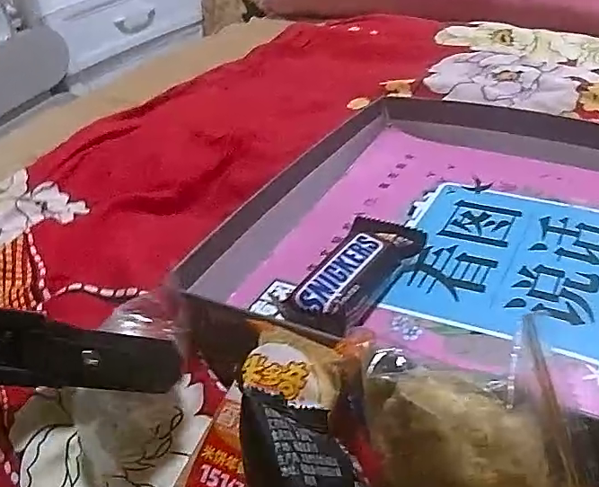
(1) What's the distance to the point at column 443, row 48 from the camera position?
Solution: Close to 52.3cm.
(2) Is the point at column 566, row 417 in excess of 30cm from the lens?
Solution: no
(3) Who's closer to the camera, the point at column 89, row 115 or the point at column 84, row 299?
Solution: The point at column 84, row 299 is nearer the lens.
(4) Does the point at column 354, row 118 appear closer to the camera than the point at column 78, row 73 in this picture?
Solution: yes
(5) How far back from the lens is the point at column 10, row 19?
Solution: Close to 124.2cm.
